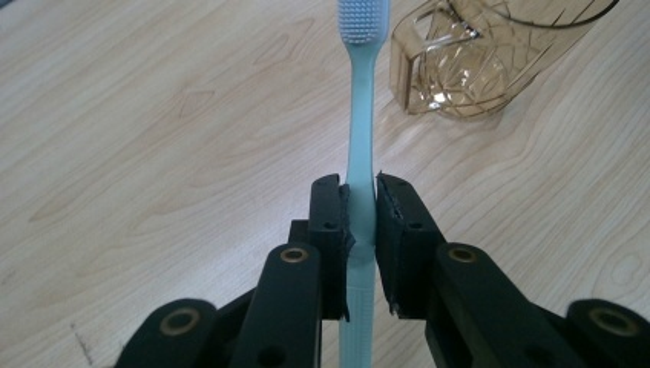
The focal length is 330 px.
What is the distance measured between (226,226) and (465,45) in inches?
7.07

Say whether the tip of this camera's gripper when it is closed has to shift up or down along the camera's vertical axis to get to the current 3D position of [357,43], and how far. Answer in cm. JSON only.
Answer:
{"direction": "up", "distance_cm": 4.8}

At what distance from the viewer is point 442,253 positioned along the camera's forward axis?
0.241ft

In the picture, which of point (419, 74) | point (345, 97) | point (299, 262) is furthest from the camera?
point (345, 97)

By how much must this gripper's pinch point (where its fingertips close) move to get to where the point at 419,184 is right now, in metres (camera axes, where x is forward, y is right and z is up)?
(0.115, 0.055, 0.007)

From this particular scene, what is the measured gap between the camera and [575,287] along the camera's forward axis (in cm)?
20.7

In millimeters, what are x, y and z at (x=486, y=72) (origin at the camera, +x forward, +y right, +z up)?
(181, 88, 61)

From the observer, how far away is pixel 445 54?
0.589 feet

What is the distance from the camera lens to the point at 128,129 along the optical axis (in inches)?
9.76

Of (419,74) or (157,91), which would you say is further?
(157,91)

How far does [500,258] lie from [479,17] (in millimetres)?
145

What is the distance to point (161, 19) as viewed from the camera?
0.27 m

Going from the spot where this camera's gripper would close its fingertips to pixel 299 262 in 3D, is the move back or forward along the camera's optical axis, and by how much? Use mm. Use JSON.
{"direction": "back", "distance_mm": 44}

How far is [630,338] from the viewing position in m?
0.05

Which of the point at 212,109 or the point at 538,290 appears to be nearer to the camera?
the point at 538,290

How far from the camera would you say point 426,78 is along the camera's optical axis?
0.19m

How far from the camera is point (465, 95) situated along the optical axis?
0.681 ft

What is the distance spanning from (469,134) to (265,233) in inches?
6.27

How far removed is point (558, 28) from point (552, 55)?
0.091ft

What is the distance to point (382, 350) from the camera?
0.661 feet

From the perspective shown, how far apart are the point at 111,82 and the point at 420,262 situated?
11.05 inches

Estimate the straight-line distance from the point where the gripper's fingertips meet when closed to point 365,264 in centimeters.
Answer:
2.0

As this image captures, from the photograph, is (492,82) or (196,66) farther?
(196,66)

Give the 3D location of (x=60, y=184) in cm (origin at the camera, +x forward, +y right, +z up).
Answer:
(23.9, -19.2, 0.0)

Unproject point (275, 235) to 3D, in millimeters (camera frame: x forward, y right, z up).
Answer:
(223, -34, -34)

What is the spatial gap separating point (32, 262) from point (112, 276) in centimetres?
5.8

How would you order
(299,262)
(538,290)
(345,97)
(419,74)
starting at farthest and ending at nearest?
(345,97) > (538,290) > (419,74) > (299,262)
